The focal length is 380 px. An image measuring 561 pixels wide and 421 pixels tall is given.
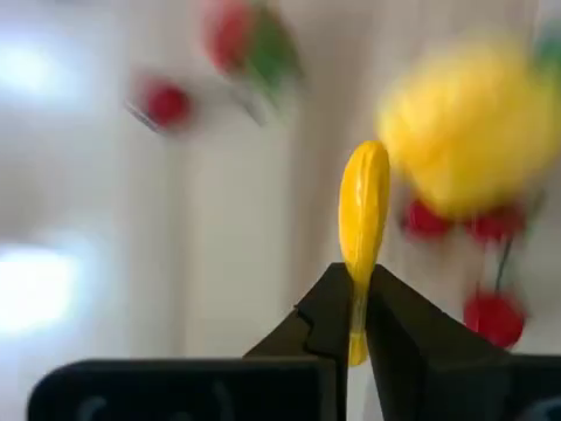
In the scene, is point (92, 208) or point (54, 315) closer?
point (92, 208)

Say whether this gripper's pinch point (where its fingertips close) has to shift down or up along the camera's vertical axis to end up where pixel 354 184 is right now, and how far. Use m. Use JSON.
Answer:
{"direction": "up", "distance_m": 0.027}

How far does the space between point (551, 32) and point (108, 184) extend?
0.657ft

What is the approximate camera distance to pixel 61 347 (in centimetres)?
23.0

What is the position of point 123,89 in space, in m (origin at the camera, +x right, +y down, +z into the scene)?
(-0.072, -0.056, 0.182)

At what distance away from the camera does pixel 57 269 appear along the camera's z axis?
21.8 centimetres

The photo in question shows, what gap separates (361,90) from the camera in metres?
0.149

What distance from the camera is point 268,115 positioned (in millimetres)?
163

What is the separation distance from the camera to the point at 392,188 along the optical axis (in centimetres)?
15.2

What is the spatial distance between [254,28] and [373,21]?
0.047 metres

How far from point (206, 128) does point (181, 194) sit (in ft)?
0.112

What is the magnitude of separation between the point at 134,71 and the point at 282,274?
0.373 ft

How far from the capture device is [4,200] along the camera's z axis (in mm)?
219

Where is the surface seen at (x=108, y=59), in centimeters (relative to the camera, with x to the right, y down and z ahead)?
(-7.8, -6.9, 18.2)

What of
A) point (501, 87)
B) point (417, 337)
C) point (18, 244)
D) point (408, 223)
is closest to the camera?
point (417, 337)

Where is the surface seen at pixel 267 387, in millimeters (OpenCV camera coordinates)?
(-1, 16, 35)

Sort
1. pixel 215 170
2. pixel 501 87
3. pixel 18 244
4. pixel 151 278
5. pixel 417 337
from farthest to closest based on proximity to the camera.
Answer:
pixel 18 244
pixel 151 278
pixel 215 170
pixel 501 87
pixel 417 337

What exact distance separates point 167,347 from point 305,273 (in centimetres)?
9.0

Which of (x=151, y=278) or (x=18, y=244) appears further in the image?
(x=18, y=244)

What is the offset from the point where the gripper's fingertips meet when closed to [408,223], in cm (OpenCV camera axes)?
(2.7, -1.5, 3.1)

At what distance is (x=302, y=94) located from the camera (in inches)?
6.17

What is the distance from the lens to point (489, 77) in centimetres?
10.1

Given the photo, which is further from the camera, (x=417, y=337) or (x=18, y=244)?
(x=18, y=244)

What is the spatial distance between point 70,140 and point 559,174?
0.219 meters

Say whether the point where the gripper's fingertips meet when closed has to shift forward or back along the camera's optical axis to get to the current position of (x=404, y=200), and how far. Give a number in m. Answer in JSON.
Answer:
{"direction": "forward", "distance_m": 0.043}

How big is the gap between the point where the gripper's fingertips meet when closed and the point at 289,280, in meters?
0.071

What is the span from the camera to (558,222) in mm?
135
